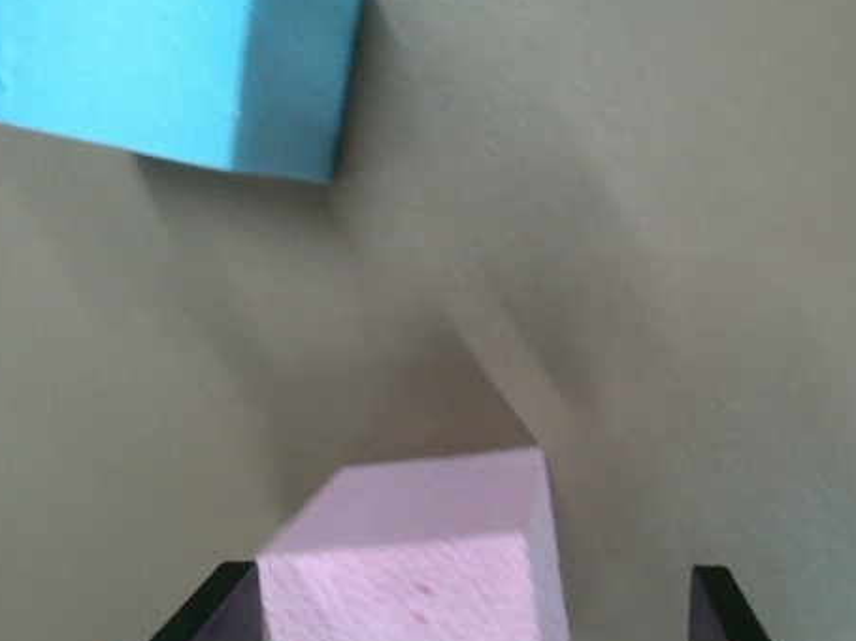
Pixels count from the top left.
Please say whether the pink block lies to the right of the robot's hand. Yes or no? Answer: no
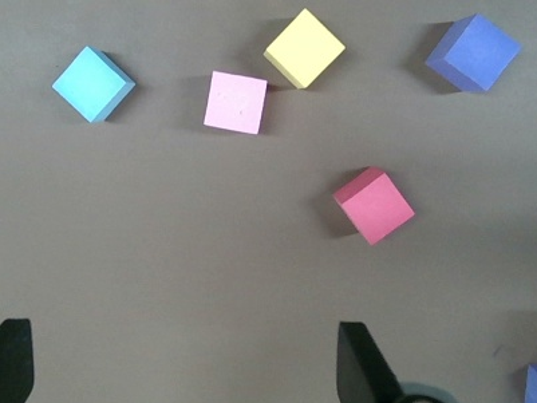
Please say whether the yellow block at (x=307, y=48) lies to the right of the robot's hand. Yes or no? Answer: yes
